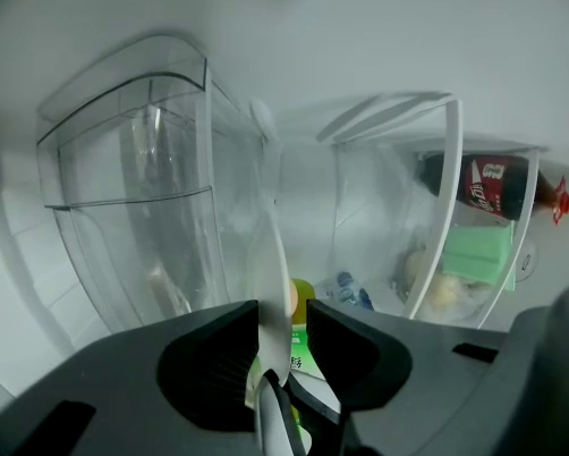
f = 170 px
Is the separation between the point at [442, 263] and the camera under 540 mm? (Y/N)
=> Y
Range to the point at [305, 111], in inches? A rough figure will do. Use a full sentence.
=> Looking through the camera, the point at [305, 111] is about 6 in away.
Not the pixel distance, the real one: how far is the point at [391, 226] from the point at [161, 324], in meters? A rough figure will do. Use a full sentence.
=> The direct distance between the point at [391, 226] and the point at [161, 324] works out to 0.48 m.
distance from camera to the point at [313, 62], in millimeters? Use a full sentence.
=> The point at [313, 62] sits 73 mm from the camera.
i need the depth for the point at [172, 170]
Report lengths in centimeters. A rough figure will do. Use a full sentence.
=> The point at [172, 170] lies at roughly 7 cm from the camera.
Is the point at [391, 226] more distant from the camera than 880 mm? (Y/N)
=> N
